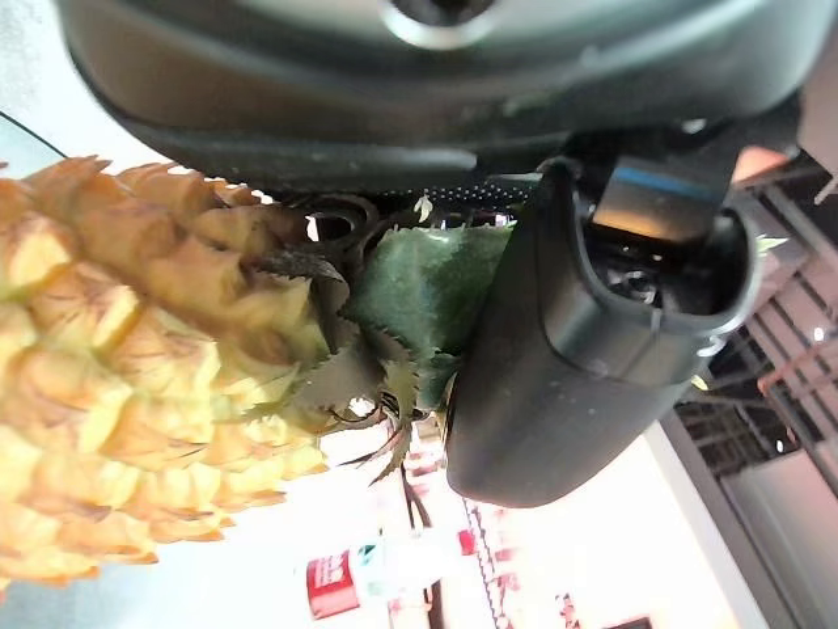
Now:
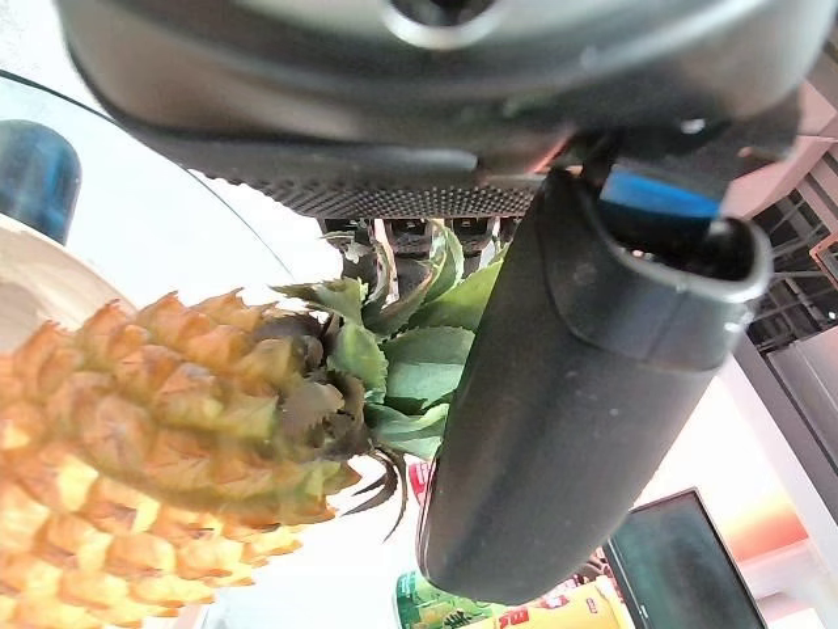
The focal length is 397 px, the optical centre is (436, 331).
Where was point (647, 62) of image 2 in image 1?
on the gripper
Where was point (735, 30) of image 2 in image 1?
on the gripper
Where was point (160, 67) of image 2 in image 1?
on the gripper
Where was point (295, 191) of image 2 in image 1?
on the gripper
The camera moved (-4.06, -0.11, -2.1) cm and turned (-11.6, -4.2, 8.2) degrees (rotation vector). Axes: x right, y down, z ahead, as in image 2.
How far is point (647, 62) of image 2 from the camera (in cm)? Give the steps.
Same point in image 1: it moves with the camera, so can't triangulate
Estimated depth ≈ 4.3 cm
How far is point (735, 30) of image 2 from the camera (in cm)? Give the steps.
Same point in image 1: it moves with the camera, so can't triangulate
Estimated depth ≈ 4.0 cm
